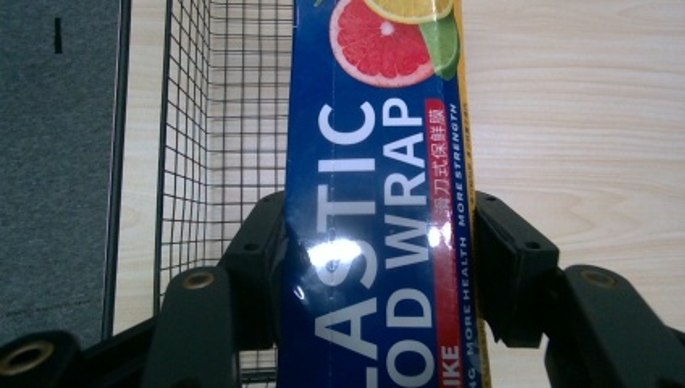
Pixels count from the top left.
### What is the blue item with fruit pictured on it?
It is a box of plastic food wrap.

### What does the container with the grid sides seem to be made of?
Black metal wire

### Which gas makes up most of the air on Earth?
Nitrogen

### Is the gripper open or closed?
Closed around an object

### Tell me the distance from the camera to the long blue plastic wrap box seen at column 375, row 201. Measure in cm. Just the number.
8.3

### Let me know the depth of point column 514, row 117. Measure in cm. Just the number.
28.3

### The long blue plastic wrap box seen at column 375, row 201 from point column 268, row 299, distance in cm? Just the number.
3.2

